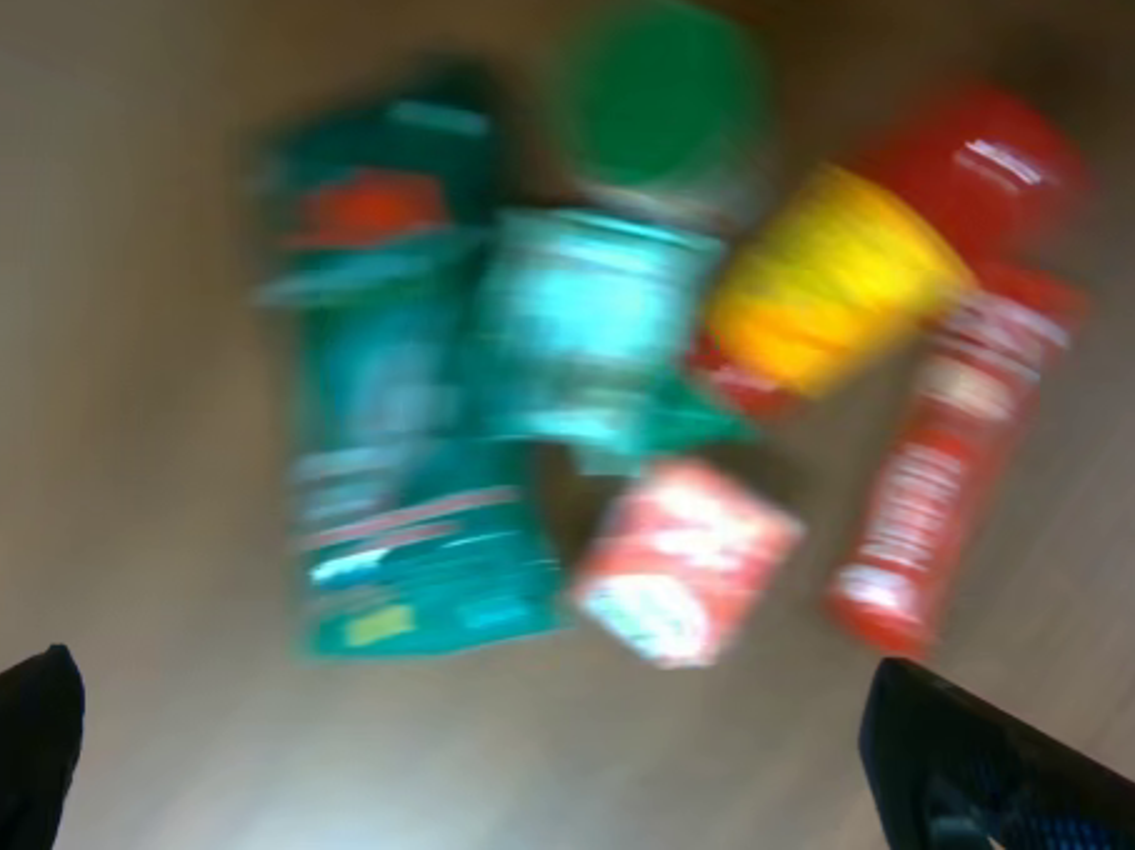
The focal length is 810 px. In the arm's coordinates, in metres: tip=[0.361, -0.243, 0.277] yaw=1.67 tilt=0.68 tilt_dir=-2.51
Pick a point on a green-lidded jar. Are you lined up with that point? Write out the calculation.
Green-lidded jar: pixel (661, 91)
Where the gripper would land if lowered straight down: (717, 566)
Error right in the picture ≈ -0.008 m
Error up in the picture ≈ 0.183 m
Picture right, in the arm's axes = (cos(yaw), sin(yaw)) = (cos(1.67), sin(1.67)) = (-0.099, 0.995)
Picture up, in the arm's axes = (-sin(yaw), cos(yaw)) = (-0.995, -0.099)
Move = error right * picture right + error up * picture up = -0.008 * (-0.099, 0.995) + 0.183 * (-0.995, -0.099) = (-0.181, -0.026) m
Target = tip + move = (0.361, -0.243) + (-0.181, -0.026) = (0.180, -0.269) m
Distance to move = sqrt((-0.181)^2 + (-0.026)^2) = 0.183 m
Lined up (within 0.02 m)? 0.183 >= 0.02, so no
